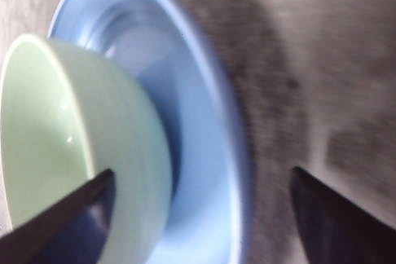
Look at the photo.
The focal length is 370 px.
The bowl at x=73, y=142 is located 14.4 cm from the end effector's fingertips.
